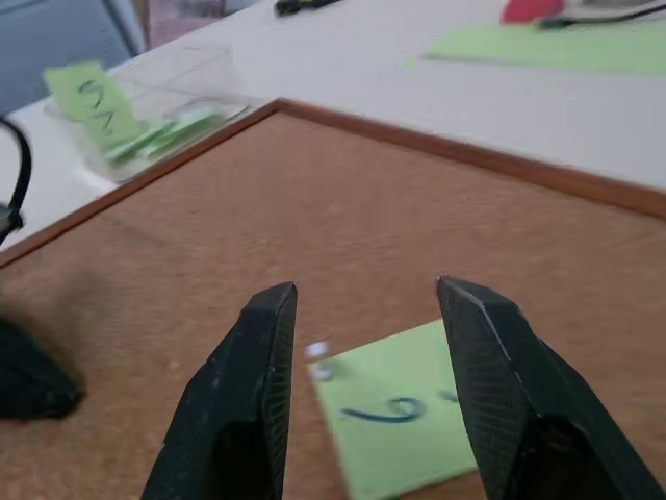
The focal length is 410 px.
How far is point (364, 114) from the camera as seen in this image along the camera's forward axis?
12.76 inches

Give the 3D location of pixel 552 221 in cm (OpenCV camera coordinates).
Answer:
(10.0, -1.3, 18.3)

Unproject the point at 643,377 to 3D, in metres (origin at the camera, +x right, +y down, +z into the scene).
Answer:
(0.097, 0.039, 0.125)

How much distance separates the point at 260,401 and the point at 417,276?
4.89 inches

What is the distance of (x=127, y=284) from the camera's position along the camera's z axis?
0.210 m

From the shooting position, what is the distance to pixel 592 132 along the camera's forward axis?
24.0 centimetres

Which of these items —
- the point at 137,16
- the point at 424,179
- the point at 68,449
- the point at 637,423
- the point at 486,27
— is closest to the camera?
the point at 637,423

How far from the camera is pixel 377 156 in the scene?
0.832 ft

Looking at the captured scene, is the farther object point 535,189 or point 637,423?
point 535,189

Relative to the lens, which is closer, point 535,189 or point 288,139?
point 535,189

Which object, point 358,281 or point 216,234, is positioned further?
point 216,234

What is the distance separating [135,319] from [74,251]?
0.091m

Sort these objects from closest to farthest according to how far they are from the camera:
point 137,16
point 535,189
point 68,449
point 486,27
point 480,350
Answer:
point 480,350 → point 68,449 → point 535,189 → point 486,27 → point 137,16

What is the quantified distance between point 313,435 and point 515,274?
3.94 inches

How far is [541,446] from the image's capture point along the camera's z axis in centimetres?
5.9

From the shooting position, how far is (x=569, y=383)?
6.2 cm

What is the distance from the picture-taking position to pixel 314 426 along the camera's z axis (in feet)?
0.444

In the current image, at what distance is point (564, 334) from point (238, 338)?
12.0cm

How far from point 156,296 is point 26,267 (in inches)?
4.33

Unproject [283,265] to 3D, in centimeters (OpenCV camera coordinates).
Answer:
(-2.2, 0.7, 19.7)

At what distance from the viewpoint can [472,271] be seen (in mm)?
171

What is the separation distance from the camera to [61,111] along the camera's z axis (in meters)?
0.339

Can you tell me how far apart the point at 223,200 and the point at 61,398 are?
13.6cm
